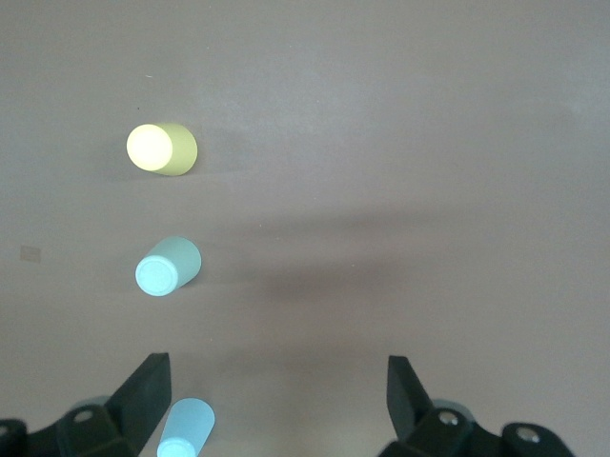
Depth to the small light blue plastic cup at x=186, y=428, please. Roughly 55.2 cm from the viewpoint.
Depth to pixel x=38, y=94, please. Roughly 51.7 cm from the viewpoint.
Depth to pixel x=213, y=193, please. Roughly 54.7 cm from the viewpoint.
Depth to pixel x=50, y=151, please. Roughly 53.2 cm from the viewpoint.
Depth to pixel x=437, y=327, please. Roughly 59.1 cm from the viewpoint.
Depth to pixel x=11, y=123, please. Roughly 52.3 cm from the viewpoint.
